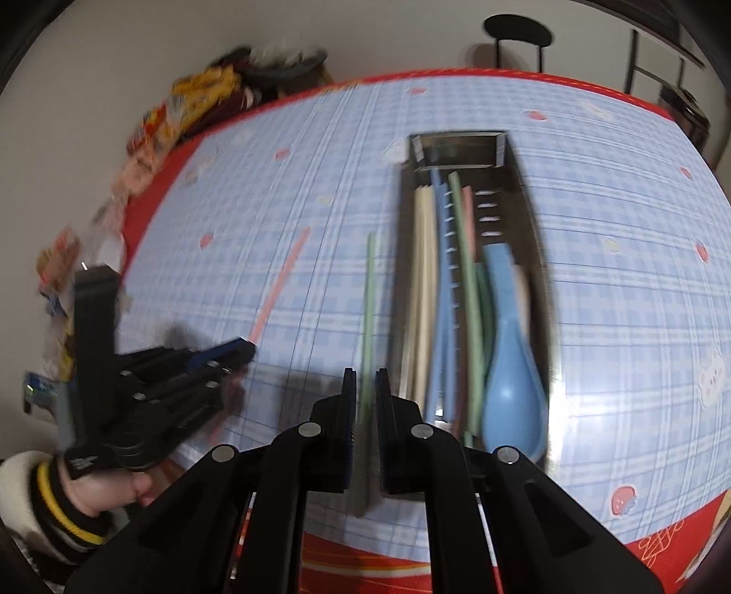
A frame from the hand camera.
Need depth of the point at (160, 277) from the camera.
33.5 centimetres, roughly.
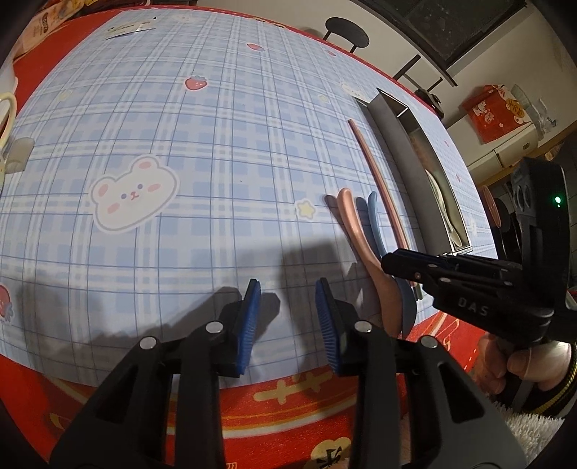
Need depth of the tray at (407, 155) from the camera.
26.6 centimetres, roughly.
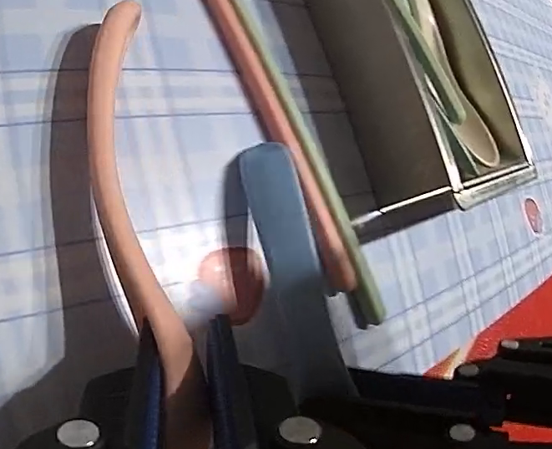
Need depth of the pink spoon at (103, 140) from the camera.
11.5 centimetres, roughly.
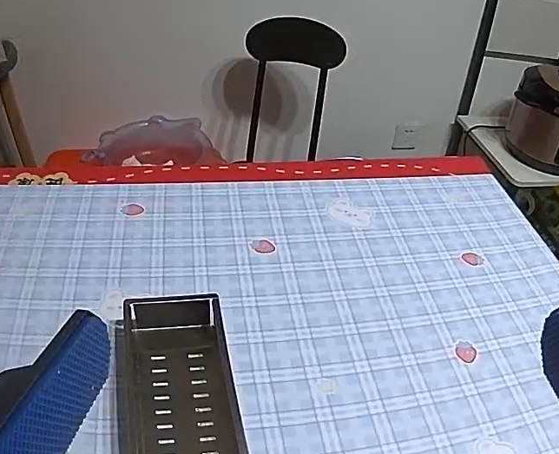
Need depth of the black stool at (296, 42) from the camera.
124.4 centimetres, roughly.
